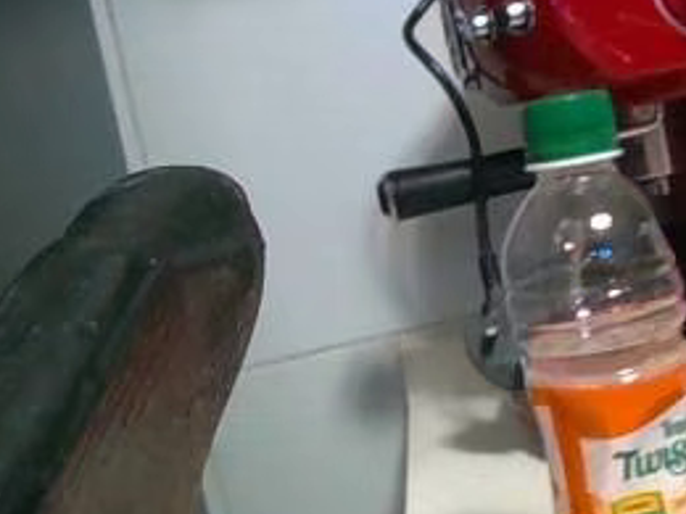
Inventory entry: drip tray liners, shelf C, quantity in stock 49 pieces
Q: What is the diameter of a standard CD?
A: 12 cm
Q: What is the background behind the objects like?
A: A pale, plain surface with thin seams
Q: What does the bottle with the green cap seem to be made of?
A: Clear plastic
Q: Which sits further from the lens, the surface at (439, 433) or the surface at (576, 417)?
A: surface at (439, 433)
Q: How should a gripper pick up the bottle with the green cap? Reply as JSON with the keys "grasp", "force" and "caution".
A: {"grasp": "around the body, from the side", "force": "gentle but firm", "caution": "keep it upright and avoid the black cable and handle behind it"}
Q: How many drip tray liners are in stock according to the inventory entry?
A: 49 pieces
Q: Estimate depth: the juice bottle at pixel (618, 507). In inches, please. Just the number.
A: 12.6
